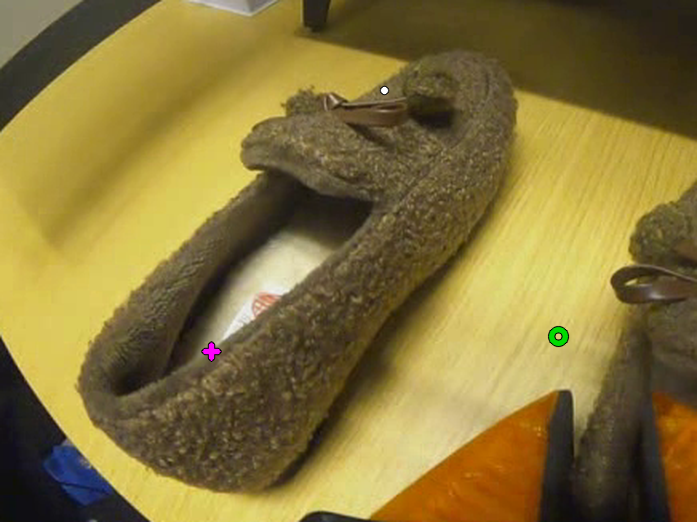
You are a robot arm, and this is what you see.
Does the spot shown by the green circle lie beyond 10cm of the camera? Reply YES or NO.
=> YES
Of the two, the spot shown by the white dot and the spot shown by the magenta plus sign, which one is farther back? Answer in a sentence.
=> The spot shown by the white dot is more distant.
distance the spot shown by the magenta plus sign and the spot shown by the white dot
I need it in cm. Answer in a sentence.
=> It's about 11.9cm.
